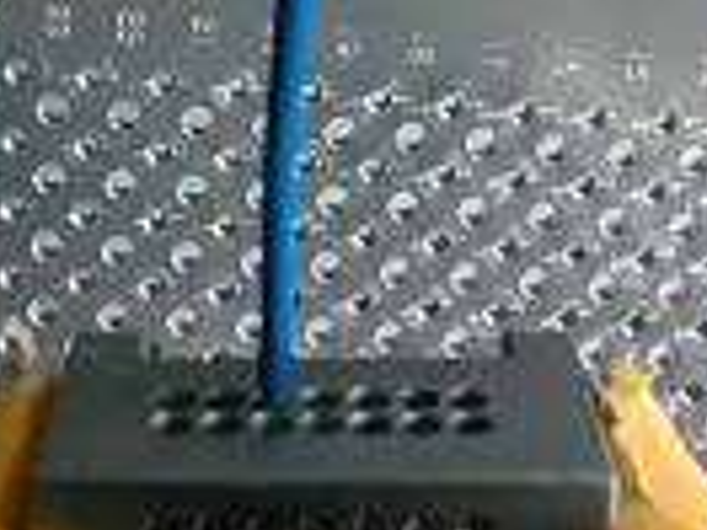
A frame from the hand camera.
Looking at this photo, what's the depth of the spot at (543, 275)? In centimeters, please.
Answer:
46.4
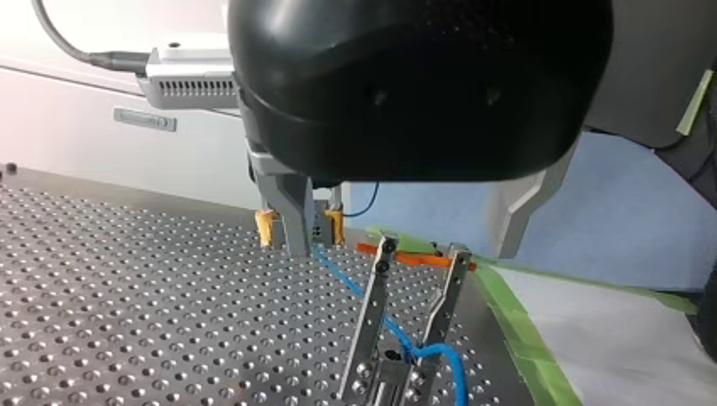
Looking at this photo, what's the depth of the spot at (694, 68)? In centimeters, please.
Answer:
103.2
